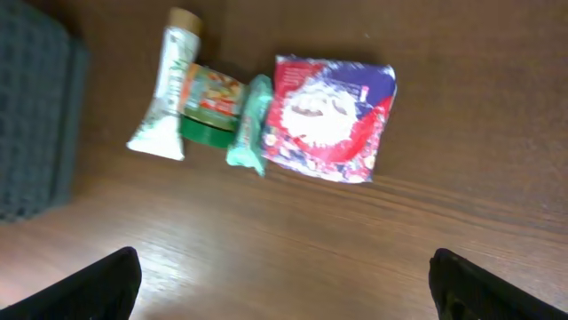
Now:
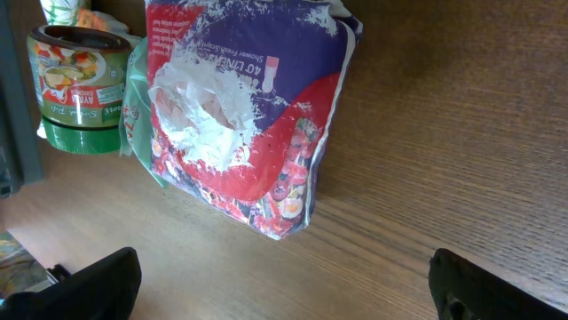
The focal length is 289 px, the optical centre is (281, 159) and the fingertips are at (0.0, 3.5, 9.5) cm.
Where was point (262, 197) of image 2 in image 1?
[354, 157]
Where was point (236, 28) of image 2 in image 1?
[345, 73]
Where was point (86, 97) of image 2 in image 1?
[225, 107]
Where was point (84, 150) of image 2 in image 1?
[209, 143]
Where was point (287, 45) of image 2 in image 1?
[373, 81]
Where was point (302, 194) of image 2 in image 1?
[376, 154]
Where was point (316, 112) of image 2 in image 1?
[385, 112]
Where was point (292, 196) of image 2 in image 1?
[372, 155]
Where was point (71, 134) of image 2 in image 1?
[201, 130]
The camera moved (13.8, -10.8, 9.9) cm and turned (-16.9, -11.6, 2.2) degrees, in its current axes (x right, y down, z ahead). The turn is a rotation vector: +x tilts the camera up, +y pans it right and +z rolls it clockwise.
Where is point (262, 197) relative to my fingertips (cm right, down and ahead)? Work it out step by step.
In image 1: (354, 157)
Lens distortion: small
With the camera's turn undone = (354, 157) rotated by (16.9, 11.6, -2.2) degrees = (425, 60)
Parallax in x = 425 - 262 = 163 px
Pixels from centre = 425 - 281 = 144 px
Depth = (focal length × move right - pixels from centre × move ahead) / parallax = (289 × 13.8 - 144 × 9.9) / 163 = (3988.2 - 1425.6) / 163 = 2562.6 / 163 = 15.7 cm
Right of the camera = (x - centre x) × depth / focal length = (262 - 281) × 15.7 / 289 = -1.0 cm
Down from the camera = (y - centre y) × depth / focal length = (197 - 159) × 15.7 / 289 = 2.1 cm
From the fingertips = (right, down, depth) - fingertips = (-1.0, 2.1, 15.7) - (0.0, 3.5, 9.5) = (-1.0, -1.4, 6.2) cm
Between the fingers? no
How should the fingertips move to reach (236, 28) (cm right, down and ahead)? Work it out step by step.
In image 1: (345, 73)
Lens distortion: small
With the camera's turn undone = (345, 73) rotated by (16.9, 11.6, -2.2) degrees = (420, -48)
Parallax in x = 420 - 236 = 184 px
Pixels from centre = 420 - 281 = 139 px
Depth = (focal length × move right - pixels from centre × move ahead) / parallax = (289 × 13.8 - 139 × 9.9) / 184 = (3988.2 - 1376.1) / 184 = 2612.1 / 184 = 14.2 cm
Right of the camera = (x - centre x) × depth / focal length = (236 - 281) × 14.2 / 289 = -2.2 cm
Down from the camera = (y - centre y) × depth / focal length = (28 - 159) × 14.2 / 289 = -6.4 cm
From the fingertips = (right, down, depth) - fingertips = (-2.2, -6.4, 14.2) - (0.0, 3.5, 9.5) = (-2.2, -9.9, 4.7) cm
Between the fingers? no
